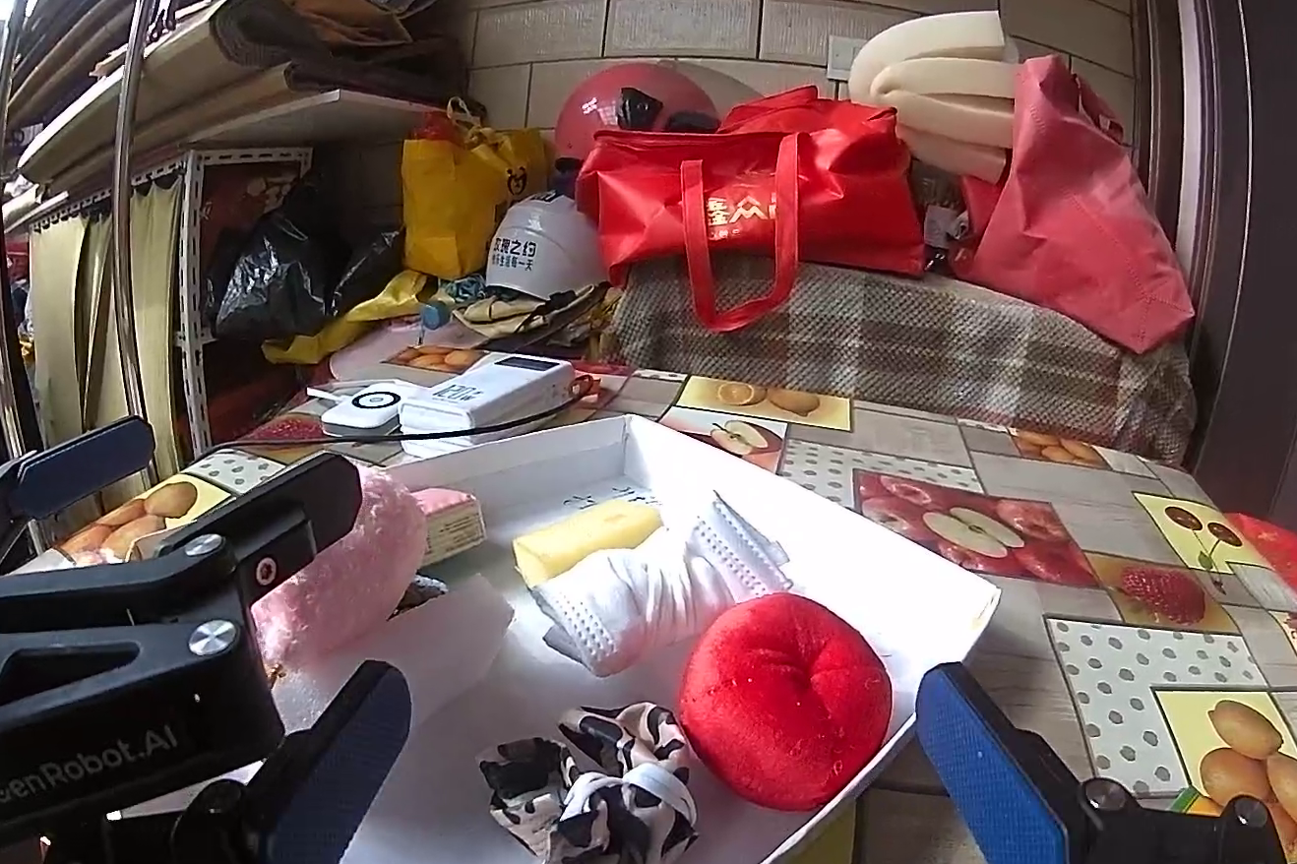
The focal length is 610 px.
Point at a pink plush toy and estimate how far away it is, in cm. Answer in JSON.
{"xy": [349, 588], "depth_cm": 14.8}
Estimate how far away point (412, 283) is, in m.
0.853
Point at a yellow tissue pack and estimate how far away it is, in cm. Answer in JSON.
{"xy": [622, 522], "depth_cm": 25.5}
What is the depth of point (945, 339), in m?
0.619
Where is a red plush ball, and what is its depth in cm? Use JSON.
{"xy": [786, 695], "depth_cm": 16.0}
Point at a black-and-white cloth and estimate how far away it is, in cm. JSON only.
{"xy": [600, 802], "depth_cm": 12.9}
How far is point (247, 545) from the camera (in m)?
0.089
